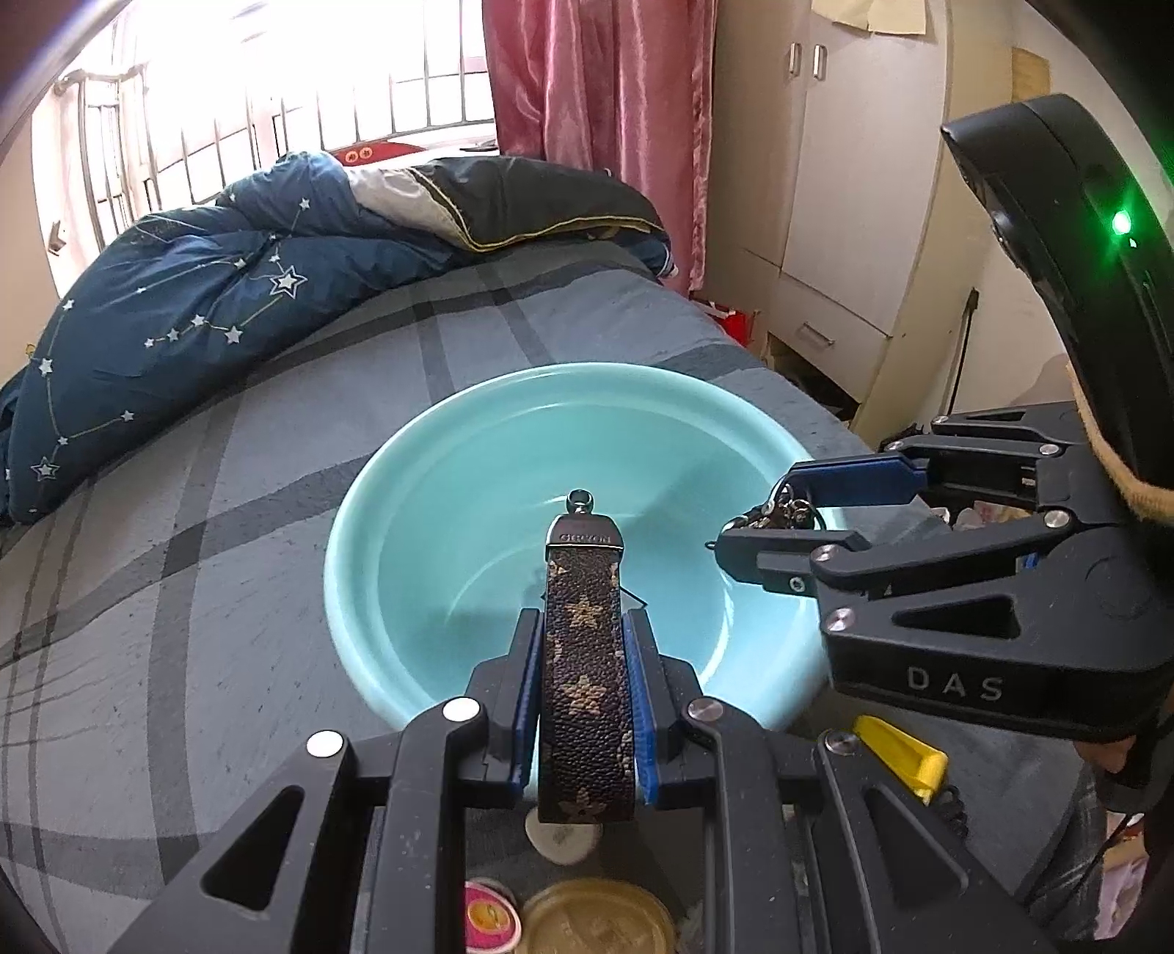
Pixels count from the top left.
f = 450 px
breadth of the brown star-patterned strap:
0.019 m
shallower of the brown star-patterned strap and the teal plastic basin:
the brown star-patterned strap
